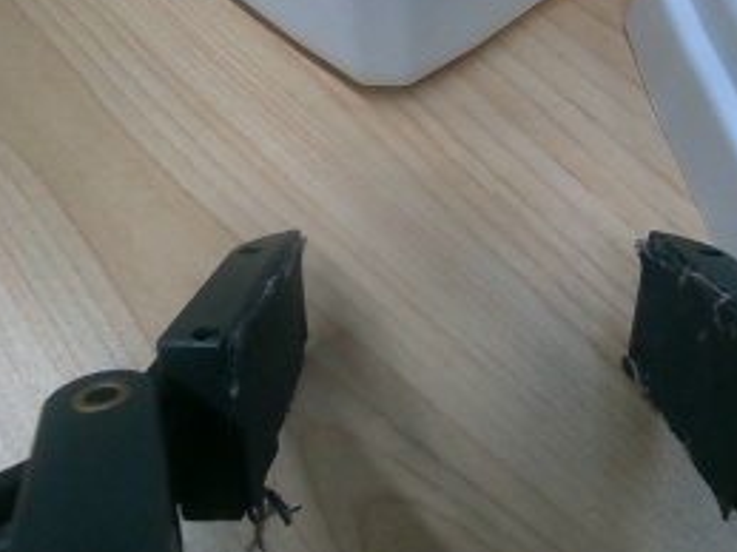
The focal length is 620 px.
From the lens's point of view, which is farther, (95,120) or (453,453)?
(95,120)

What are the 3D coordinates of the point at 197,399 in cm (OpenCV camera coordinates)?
(-1.8, 1.3, 6.9)

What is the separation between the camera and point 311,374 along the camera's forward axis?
0.108 metres

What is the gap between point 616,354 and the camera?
0.346 ft

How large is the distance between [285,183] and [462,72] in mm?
49

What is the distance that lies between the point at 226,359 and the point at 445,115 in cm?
8.6

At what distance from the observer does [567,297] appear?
0.111 m

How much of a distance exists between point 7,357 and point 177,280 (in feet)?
0.103

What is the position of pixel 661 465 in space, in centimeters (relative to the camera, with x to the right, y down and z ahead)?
(4.7, 3.0, 9.6)

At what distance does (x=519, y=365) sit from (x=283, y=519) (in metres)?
0.045

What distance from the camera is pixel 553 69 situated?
13.8 centimetres

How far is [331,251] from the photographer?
0.390 feet

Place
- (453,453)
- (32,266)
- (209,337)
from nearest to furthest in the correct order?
(209,337), (453,453), (32,266)

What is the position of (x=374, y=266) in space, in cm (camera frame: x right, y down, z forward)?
(0.1, -0.2, 11.7)

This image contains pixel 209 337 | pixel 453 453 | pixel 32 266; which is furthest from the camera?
pixel 32 266

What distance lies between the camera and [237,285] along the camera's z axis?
3.10 inches

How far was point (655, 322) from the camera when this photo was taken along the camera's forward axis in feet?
0.274

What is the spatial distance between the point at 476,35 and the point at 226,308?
0.089 m

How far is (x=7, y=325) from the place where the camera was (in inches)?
4.58

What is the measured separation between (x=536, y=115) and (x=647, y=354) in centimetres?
6.3

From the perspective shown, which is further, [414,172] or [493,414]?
[414,172]

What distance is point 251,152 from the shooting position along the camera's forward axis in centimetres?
13.2

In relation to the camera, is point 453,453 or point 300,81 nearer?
point 453,453
